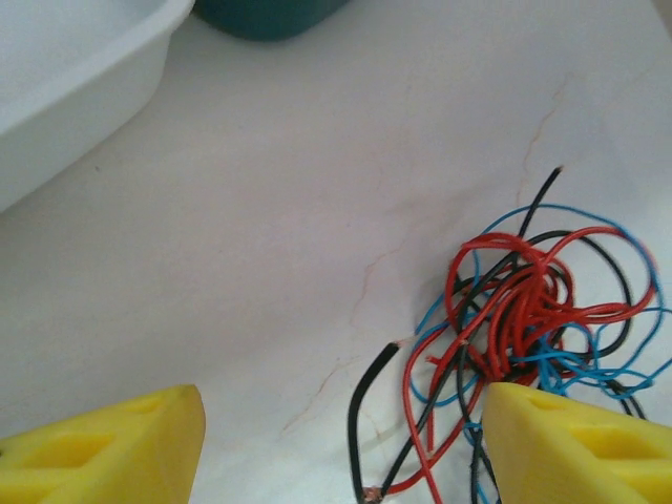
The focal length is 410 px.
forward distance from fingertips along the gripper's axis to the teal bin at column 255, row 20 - 14.5 cm
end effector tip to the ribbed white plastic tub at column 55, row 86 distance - 10.7 cm
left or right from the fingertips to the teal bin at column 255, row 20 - left
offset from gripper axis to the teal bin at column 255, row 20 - 4.0 cm to the left, then 8.6 cm up
